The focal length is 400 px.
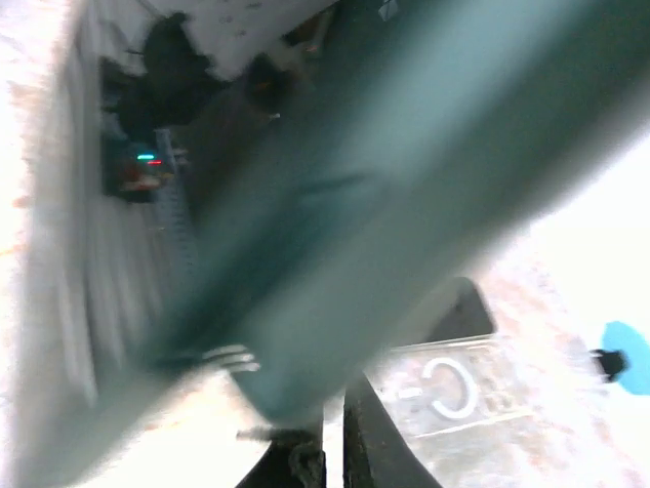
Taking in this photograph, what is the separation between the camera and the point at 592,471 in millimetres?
388

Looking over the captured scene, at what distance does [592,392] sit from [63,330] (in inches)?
20.76

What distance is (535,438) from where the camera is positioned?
38.1 centimetres

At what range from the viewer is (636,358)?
18.26 inches

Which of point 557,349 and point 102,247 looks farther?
point 557,349

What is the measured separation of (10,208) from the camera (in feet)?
0.965

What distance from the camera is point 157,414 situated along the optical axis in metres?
0.262

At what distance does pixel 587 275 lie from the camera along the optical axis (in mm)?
525

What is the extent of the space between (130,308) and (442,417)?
0.272 metres

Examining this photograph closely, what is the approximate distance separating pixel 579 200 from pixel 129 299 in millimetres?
565

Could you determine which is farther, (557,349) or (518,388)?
(557,349)

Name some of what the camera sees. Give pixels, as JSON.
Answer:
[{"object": "blurred teal-grey case", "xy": [335, 234]}]

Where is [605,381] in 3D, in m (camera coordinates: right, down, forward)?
(0.337, 0.165, 0.473)

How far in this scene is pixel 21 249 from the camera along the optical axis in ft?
0.923

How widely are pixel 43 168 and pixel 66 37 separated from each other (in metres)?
0.179

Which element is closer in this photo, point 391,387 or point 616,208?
point 391,387

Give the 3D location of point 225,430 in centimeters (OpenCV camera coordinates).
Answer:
(-6.8, 12.7, 27.3)

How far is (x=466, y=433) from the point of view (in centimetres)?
35.2
